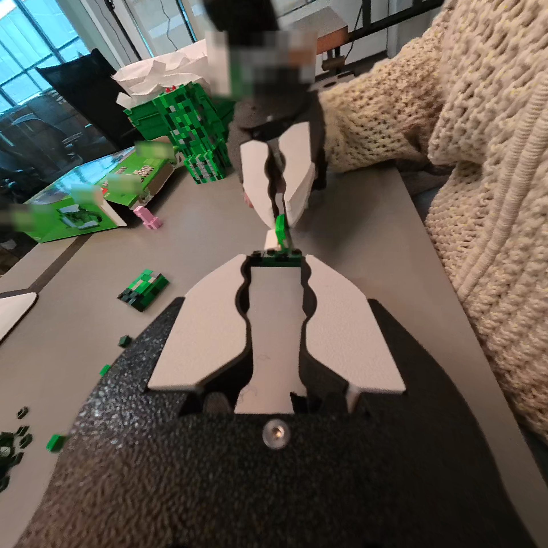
(1) Which would the camera see as farther away: the tall green creeper model located at x=192, y=124 or the small green-and-black studded block located at x=277, y=257?
Solution: the tall green creeper model
(2) Which would the camera see as farther away: the grey table located at x=350, y=237 or point x=122, y=538?
Solution: the grey table located at x=350, y=237
(3) Which would the camera see as farther away: point x=334, y=341 or point x=100, y=361?
Solution: point x=100, y=361
(4) Which would the camera see as farther away: the flat green assembly located at x=143, y=289 or point x=494, y=31?
Solution: the flat green assembly located at x=143, y=289
(5) Which would the camera see as farther away: point x=297, y=145 or point x=230, y=380?
Solution: point x=297, y=145
(6) Checking: how far is point x=24, y=444 from point x=230, y=380?
Solution: approximately 269 mm
